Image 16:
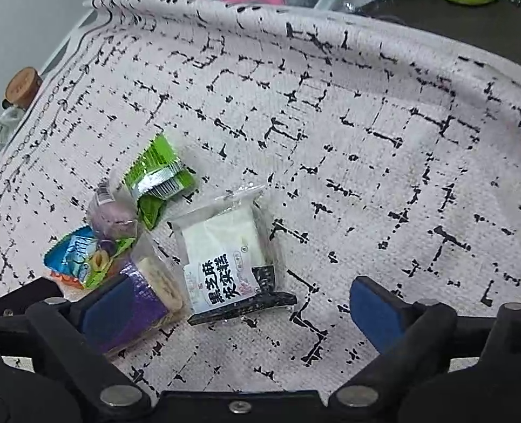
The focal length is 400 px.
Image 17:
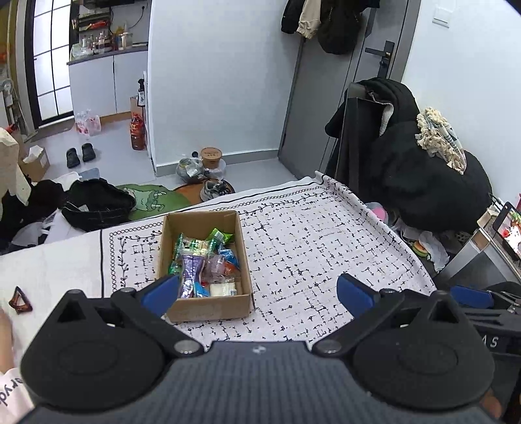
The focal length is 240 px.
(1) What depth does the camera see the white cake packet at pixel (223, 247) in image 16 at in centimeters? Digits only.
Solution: 22.6
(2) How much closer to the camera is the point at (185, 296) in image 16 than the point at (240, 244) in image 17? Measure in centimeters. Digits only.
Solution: 20.7
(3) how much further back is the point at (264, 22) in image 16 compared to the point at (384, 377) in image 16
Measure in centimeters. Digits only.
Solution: 18.0
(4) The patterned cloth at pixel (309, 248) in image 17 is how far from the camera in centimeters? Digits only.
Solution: 57.7
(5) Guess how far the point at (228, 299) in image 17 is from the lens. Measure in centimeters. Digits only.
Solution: 36.1
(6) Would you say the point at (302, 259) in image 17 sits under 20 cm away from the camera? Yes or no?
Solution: no
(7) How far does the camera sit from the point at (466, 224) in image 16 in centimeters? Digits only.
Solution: 19.9
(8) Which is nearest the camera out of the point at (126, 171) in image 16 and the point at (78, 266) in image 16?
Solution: point at (78, 266) in image 16
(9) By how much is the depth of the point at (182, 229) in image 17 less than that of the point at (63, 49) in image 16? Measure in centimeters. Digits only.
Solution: 72.2
